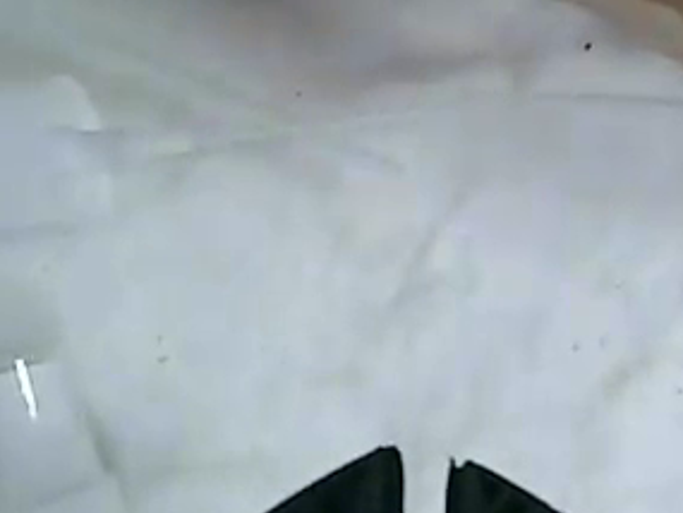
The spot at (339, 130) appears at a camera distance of 187 mm.
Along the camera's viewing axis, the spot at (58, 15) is 191 mm out.
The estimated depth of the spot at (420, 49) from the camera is 184 mm.
